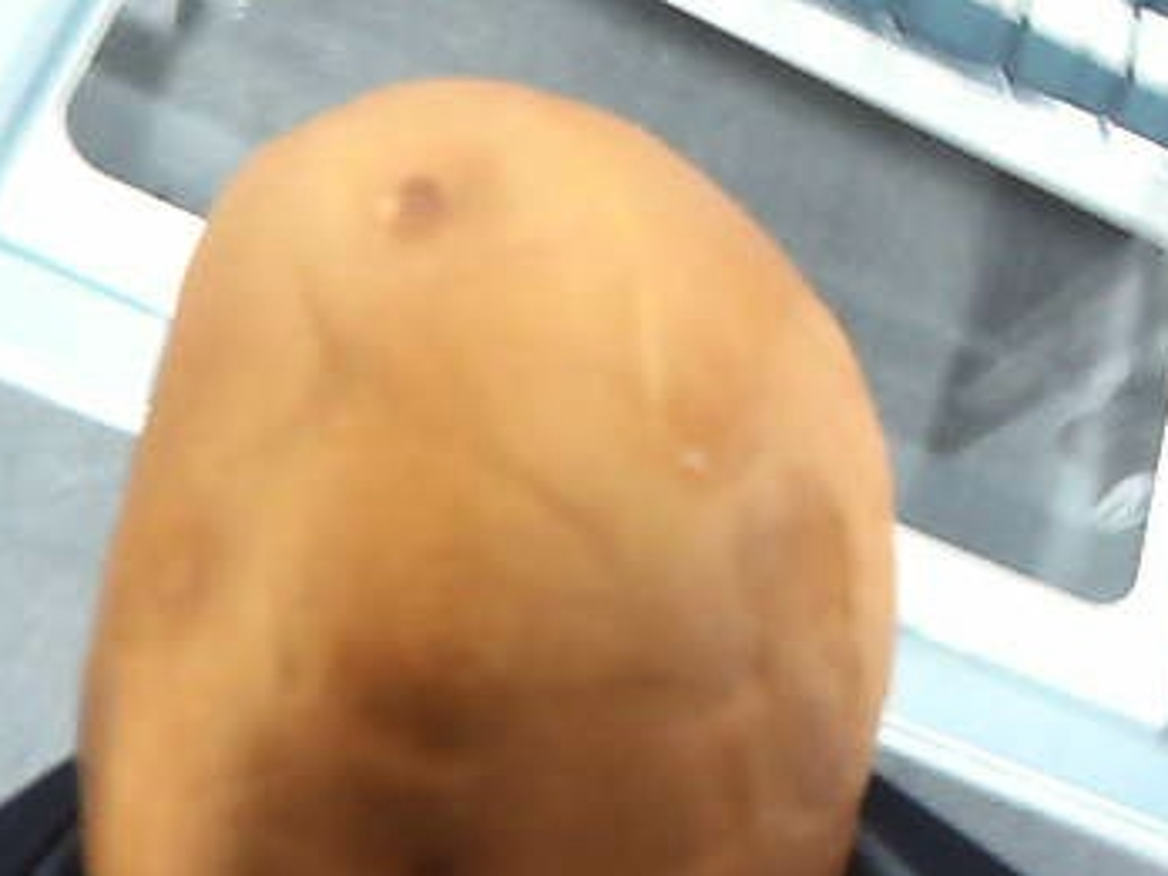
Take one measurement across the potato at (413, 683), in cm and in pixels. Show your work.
True size ~ 5.1 cm
Endpoints: (98, 615), (865, 782)
Apparent size = sqrt((865 - 98)**2 + (782 - 615)**2) = 785 px
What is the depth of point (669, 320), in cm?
9.0
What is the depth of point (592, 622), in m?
0.08
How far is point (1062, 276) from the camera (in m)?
0.36
